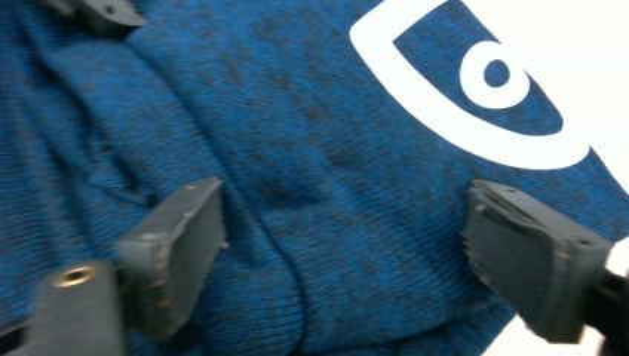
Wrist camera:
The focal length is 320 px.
Checking: how far is the knit @ (297, 117) from my camera right now? I need it in inches. No need to be exact.
Answer:
4 inches
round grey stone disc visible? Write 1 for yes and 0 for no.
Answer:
0
What's the depth to point (255, 330)? I need it in inches. No need to be exact.
Answer:
3 inches
